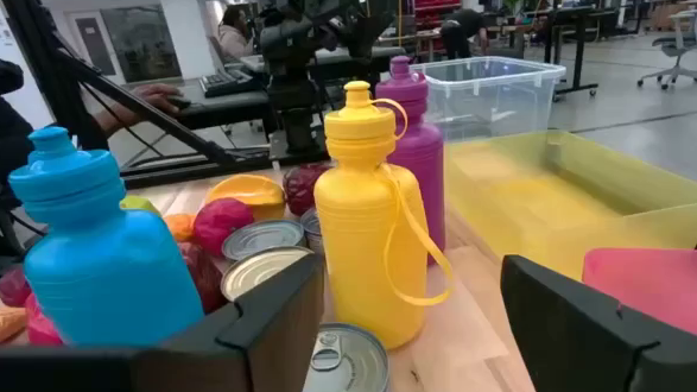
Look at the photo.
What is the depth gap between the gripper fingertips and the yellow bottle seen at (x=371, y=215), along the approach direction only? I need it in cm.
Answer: about 13.5 cm
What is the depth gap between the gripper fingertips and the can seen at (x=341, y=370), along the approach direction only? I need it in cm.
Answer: about 9.6 cm
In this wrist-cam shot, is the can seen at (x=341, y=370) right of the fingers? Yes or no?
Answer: no
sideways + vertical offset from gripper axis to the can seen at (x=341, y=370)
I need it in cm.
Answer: left: 3.3 cm / down: 12.8 cm
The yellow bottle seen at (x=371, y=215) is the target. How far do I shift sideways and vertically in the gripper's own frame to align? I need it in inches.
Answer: left: 0.6 in / down: 1.5 in
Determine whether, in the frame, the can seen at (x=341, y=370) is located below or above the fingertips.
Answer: below
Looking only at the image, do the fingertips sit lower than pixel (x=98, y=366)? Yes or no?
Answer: no
